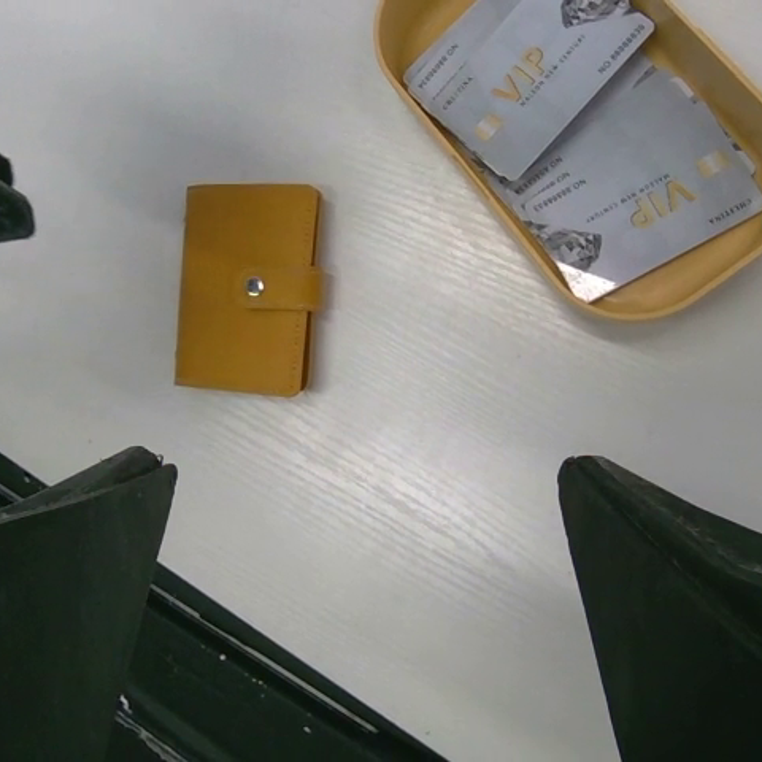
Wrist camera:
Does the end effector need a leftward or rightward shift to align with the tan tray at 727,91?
Right for the tan tray at 727,91.
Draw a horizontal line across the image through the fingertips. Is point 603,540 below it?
Yes.
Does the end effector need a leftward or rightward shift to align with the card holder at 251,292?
Left for the card holder at 251,292.
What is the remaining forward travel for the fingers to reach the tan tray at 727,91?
Roughly 17.9 cm.
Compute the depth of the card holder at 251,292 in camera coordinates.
I'd estimate 33.3 cm.
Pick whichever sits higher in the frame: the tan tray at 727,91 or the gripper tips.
The tan tray at 727,91 is higher in the frame.
